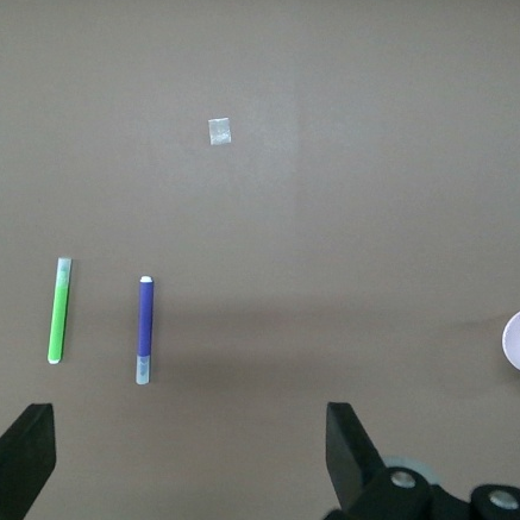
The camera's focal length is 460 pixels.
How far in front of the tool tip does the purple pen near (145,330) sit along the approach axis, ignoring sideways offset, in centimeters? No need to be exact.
40 centimeters.
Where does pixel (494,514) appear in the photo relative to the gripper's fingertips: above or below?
Below.
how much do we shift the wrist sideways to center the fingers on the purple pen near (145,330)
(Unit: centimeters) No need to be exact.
8 centimeters left.
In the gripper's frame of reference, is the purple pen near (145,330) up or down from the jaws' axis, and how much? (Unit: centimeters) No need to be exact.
8 centimeters down.
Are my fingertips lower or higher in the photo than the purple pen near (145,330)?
Lower.
